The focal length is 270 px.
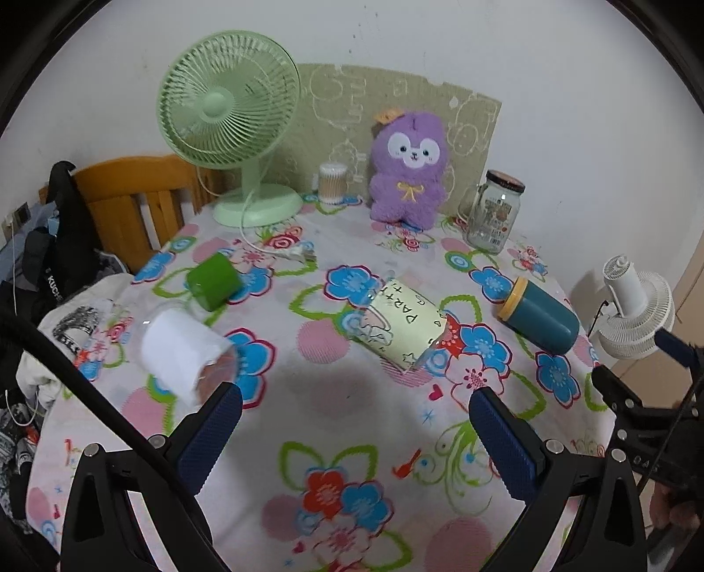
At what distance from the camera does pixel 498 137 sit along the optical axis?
413mm

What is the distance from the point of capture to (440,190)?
0.43 metres

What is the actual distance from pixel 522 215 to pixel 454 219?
0.18 m

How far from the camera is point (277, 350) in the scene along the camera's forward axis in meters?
0.25

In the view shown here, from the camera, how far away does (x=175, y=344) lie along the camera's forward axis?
0.17 meters

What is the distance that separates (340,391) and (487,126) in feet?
1.78

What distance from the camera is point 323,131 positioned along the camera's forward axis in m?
0.45

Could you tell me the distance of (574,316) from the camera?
264mm

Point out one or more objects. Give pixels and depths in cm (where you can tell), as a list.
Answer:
- floral tablecloth (335,395): 22.6 cm
- green desk fan (229,119): 25.8 cm
- cotton swab box (332,182): 47.8 cm
- wooden chair (132,197)
- purple plush toy (409,170): 40.4 cm
- lidded glass jar (495,211)

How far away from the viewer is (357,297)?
1.048ft

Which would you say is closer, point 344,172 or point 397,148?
point 397,148

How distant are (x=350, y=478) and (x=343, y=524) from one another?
0.04m

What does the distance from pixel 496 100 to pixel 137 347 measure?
698mm

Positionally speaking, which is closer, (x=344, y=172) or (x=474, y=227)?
(x=474, y=227)

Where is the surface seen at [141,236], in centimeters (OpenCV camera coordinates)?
(-63.1, -20.7, 59.4)

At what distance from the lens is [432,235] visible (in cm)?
45.9

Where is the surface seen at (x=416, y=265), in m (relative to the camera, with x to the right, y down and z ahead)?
(0.089, -0.060, 0.382)

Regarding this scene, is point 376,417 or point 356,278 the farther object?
point 356,278
